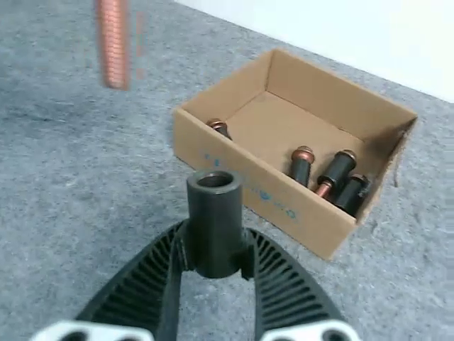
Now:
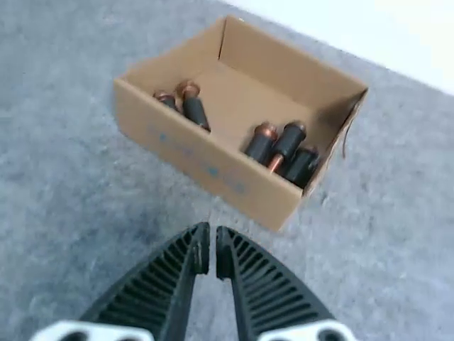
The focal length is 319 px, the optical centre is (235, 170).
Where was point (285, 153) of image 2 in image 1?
[334, 181]
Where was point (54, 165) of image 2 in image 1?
[117, 187]
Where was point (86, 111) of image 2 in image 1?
[146, 139]
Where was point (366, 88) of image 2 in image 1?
[415, 117]
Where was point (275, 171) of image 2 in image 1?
[323, 197]
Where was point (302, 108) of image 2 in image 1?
[348, 136]
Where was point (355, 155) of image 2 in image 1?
[406, 184]
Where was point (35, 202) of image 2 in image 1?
[101, 220]
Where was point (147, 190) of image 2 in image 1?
hidden
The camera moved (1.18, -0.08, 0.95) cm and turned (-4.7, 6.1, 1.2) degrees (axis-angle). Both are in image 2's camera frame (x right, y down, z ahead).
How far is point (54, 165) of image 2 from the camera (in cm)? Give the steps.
Match in image 1: (117, 187)
Lens distortion: small
Without the rotation = (117, 187) rotated by (4.7, -6.1, -1.2) degrees = (77, 164)
Parallax in x = 77 - 54 = 23 px
Pixels from centre = 77 - 235 = -158 px
Depth = (focal length · move right - pixels from centre · move ahead) / parallax = (319 · 1.18 - (-158) · 0.95) / 23 = (376.42 - (-150.1)) / 23 = 526.52 / 23 = 22.9 cm
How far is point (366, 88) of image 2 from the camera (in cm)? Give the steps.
Match in image 1: (415, 117)
Lens distortion: small
Without the rotation = (415, 117) rotated by (4.7, -6.1, -1.2) degrees = (374, 90)
Parallax in x = 374 - 366 = 8 px, too small to triangulate
Estimated depth ≈ 28.2 cm
